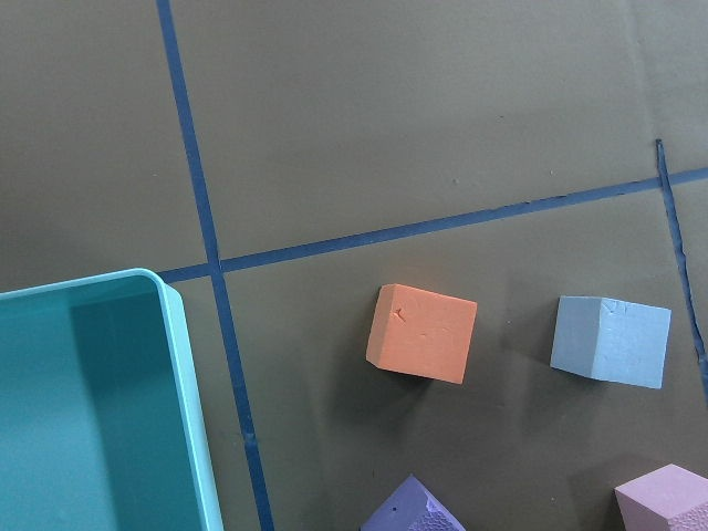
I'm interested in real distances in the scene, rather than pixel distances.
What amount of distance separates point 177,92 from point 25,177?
129 mm

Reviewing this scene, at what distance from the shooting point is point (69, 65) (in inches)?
15.37

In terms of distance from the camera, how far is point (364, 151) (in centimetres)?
42.3

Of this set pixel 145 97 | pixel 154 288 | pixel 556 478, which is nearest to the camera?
pixel 154 288

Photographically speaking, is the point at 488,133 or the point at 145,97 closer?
the point at 145,97

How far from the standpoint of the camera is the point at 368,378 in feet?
1.360

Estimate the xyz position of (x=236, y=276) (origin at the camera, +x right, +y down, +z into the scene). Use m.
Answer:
(-0.092, 0.006, 0.402)

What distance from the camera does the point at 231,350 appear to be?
0.399 m

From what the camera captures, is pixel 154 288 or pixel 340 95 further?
pixel 340 95

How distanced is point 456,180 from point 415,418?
0.200 meters

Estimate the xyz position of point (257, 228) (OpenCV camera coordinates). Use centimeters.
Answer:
(-7.7, -3.2, 40.7)

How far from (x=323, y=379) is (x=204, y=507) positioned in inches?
5.37

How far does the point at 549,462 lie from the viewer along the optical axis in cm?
43.5

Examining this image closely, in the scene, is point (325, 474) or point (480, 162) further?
point (480, 162)

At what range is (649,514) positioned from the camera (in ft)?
1.314

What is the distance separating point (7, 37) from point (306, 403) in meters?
0.360

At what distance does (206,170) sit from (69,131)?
10.5 cm

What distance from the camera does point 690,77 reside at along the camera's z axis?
0.476 m

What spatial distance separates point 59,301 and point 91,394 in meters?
0.073

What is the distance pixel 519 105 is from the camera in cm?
44.7

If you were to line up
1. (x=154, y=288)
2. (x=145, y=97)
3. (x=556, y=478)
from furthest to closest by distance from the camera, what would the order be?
(x=556, y=478)
(x=145, y=97)
(x=154, y=288)

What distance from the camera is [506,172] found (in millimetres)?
442

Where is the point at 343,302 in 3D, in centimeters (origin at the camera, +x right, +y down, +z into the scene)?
(-0.9, 2.7, 41.4)
